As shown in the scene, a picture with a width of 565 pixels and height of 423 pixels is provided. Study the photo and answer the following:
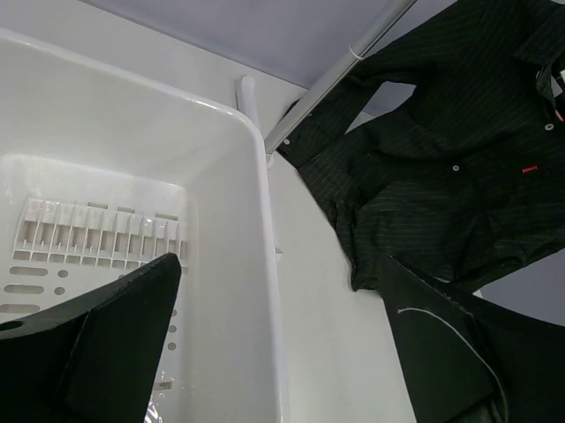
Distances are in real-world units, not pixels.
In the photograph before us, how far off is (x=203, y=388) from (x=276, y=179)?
0.362m

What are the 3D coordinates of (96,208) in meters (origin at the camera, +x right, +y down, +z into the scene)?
(-0.218, -0.007, 0.399)

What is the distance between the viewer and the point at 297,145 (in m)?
0.673

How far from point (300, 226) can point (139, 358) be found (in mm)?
493

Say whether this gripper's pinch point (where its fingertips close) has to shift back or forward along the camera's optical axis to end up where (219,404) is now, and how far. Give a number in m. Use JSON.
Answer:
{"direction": "forward", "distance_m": 0.180}

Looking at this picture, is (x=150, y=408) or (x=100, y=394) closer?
(x=100, y=394)

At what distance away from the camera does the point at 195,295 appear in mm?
409

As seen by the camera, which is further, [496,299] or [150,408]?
[496,299]

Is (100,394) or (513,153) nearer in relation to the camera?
(100,394)

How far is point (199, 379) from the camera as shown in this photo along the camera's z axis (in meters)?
0.366

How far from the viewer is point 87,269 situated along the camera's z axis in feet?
1.201

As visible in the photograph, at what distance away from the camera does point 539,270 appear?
31.18 inches

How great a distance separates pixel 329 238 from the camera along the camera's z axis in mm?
619

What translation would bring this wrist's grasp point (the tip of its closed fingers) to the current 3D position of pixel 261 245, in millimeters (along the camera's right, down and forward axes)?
(-19, 10, 183)

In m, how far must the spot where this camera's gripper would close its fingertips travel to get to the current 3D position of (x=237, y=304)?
0.209

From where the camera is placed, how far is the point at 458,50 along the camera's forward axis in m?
0.595

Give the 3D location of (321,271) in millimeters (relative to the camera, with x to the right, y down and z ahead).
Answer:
(63, 95, 574)

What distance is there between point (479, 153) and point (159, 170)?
55.4 centimetres

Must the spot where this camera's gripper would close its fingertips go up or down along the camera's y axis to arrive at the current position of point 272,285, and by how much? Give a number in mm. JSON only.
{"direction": "down", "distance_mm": 45}

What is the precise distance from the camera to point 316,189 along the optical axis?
64.6 cm

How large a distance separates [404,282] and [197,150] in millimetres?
346

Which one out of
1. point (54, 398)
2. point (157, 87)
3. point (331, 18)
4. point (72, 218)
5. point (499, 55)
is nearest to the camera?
point (54, 398)

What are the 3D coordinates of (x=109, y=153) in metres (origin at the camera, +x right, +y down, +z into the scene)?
(-0.204, -0.072, 0.401)

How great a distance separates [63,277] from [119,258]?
0.057 meters

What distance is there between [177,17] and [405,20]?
45.3 cm

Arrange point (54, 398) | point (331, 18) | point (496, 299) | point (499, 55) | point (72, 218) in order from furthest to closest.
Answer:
point (496, 299) → point (331, 18) → point (499, 55) → point (72, 218) → point (54, 398)

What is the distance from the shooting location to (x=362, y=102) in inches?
29.79
